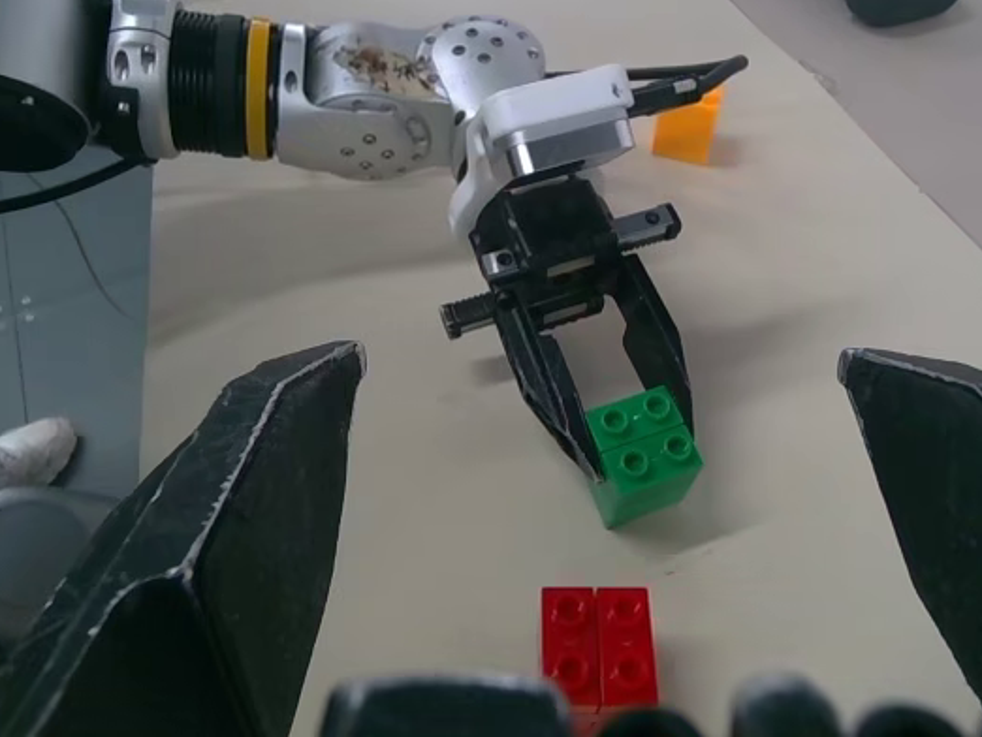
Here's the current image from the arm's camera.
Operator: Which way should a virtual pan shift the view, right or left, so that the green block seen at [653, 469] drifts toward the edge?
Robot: left
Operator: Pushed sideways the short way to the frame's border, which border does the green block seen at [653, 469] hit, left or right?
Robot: right
